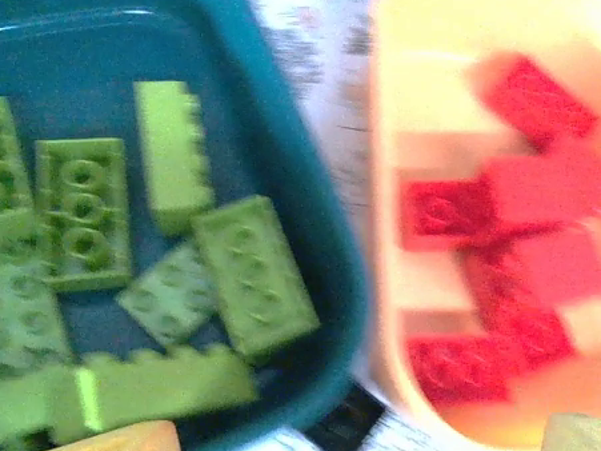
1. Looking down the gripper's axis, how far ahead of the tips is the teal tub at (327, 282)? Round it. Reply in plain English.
12 cm along the approach axis.
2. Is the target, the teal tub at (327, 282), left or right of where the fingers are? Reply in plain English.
For the teal tub at (327, 282), it's left.
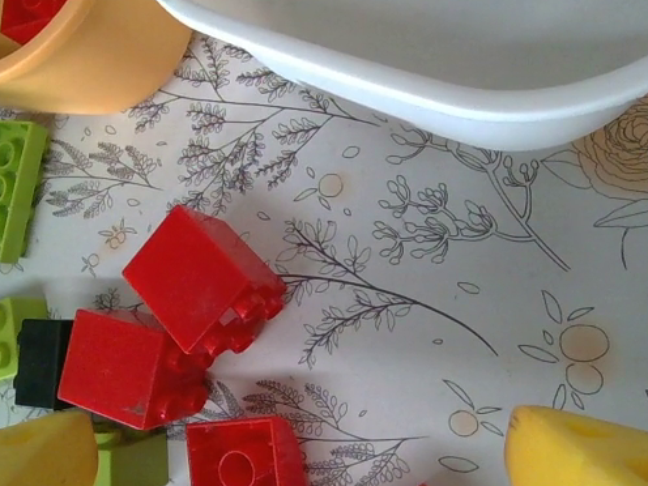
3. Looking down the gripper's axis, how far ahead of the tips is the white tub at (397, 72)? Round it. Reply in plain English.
5 cm along the approach axis.
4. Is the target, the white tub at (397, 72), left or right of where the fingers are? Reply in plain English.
For the white tub at (397, 72), it's right.
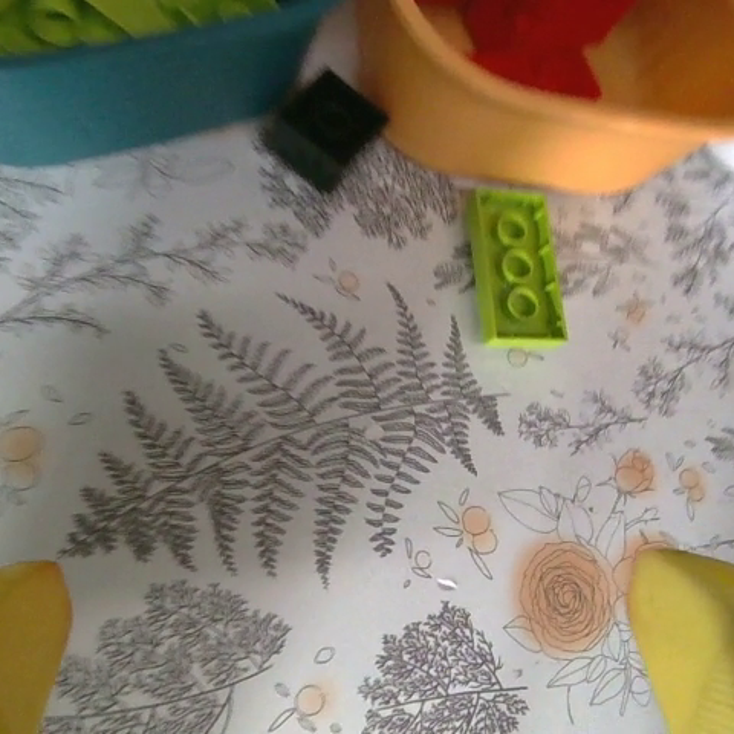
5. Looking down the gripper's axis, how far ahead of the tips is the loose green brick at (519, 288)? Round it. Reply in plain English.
15 cm along the approach axis.
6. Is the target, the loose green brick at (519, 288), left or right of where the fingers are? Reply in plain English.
For the loose green brick at (519, 288), it's right.
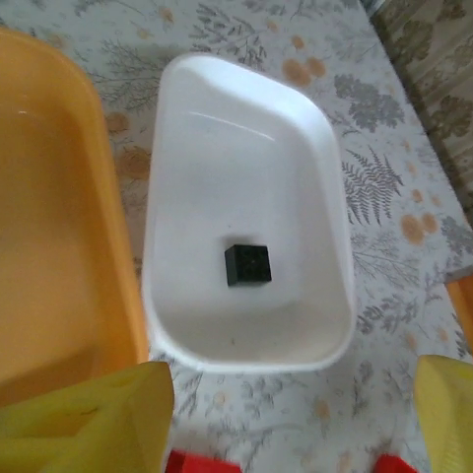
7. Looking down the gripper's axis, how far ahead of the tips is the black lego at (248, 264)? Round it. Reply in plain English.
20 cm along the approach axis.
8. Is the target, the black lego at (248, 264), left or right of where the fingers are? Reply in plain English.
For the black lego at (248, 264), it's left.
